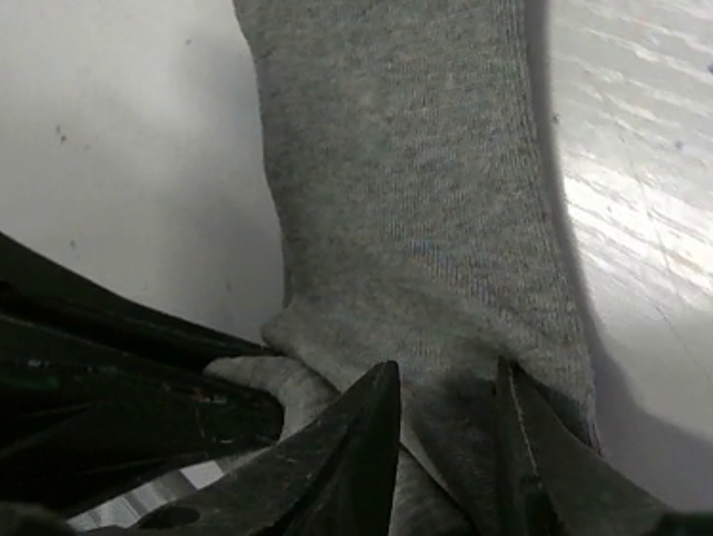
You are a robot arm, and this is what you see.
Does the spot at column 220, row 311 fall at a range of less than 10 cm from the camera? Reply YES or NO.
NO.

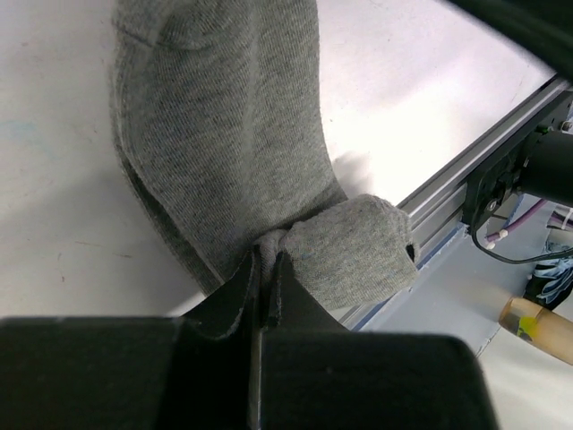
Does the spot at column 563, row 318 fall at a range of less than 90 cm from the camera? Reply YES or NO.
YES.

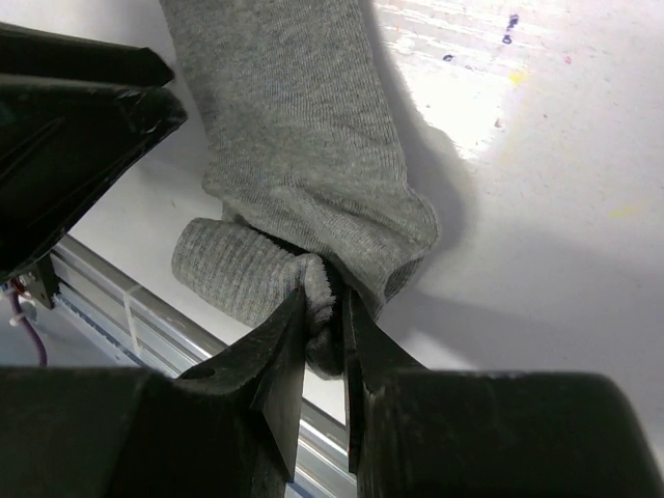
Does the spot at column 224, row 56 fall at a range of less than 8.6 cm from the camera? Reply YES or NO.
NO.

